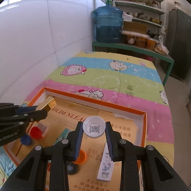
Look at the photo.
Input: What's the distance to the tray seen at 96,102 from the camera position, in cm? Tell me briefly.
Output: Estimated at 21.7 centimetres.
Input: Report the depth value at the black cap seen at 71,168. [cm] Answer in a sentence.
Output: I'd say 11.8 centimetres.
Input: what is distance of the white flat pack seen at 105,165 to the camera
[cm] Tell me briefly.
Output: 12.3 centimetres from the camera.
